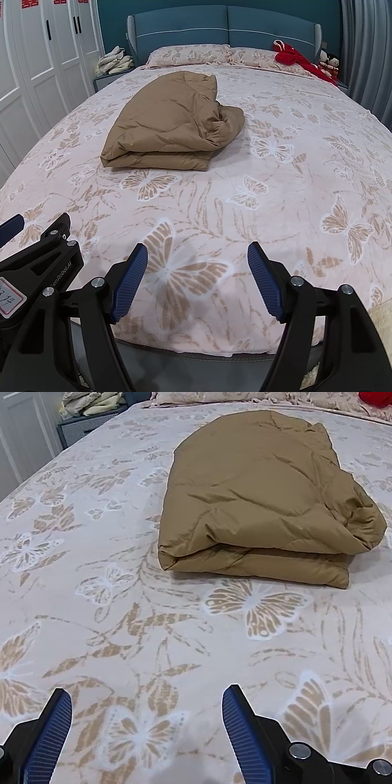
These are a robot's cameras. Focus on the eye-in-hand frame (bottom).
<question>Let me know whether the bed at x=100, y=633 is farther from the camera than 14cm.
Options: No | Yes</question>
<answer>Yes</answer>
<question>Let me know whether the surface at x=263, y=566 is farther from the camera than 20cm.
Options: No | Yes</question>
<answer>Yes</answer>
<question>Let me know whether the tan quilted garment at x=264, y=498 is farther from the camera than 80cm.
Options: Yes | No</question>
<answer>No</answer>
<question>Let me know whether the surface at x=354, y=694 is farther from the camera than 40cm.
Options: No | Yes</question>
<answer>No</answer>
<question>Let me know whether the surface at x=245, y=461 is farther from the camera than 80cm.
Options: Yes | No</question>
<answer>No</answer>
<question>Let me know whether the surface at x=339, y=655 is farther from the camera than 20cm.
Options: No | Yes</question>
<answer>Yes</answer>
